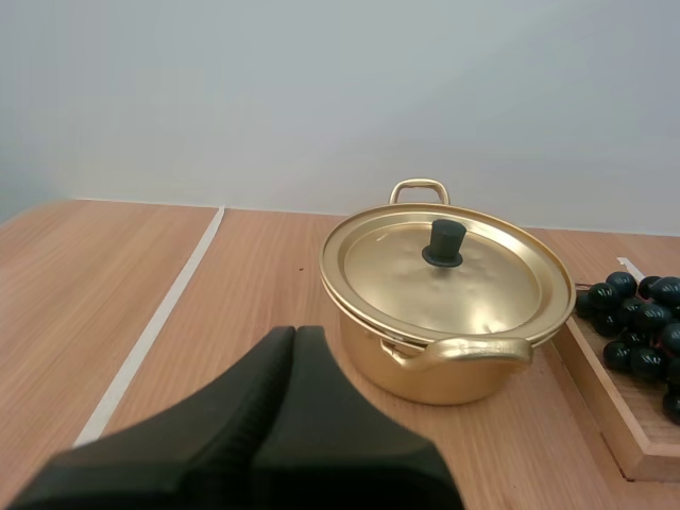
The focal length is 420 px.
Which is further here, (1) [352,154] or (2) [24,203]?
(2) [24,203]

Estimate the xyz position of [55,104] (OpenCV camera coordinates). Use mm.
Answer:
(-313, -160, 438)

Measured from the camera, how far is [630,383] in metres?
0.289

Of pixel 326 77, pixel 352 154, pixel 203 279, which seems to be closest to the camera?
pixel 203 279

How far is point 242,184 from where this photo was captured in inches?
19.15

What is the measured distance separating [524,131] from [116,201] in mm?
482

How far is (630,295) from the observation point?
321 millimetres

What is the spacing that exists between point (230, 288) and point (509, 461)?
256mm

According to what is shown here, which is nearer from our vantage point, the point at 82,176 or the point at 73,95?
the point at 73,95

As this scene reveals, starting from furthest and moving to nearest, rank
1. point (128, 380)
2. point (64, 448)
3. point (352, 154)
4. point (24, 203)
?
1. point (24, 203)
2. point (352, 154)
3. point (128, 380)
4. point (64, 448)

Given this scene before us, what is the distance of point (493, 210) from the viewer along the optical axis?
49.6 cm

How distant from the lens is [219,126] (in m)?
0.449

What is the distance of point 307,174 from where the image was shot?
478 mm

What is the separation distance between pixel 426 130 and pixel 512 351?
0.306m

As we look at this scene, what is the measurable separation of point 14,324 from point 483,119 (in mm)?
466

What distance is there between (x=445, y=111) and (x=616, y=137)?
0.625 ft

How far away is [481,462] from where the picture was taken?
0.801 feet

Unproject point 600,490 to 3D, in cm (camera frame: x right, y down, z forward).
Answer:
(14.5, 13.5, 23.4)

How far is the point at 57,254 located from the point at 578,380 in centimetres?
46.9

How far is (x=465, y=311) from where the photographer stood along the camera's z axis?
0.818 ft

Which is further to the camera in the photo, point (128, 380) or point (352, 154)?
point (352, 154)

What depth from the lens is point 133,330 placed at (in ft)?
1.044

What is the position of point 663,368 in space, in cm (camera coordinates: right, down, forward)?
(20.6, 7.5, 26.7)
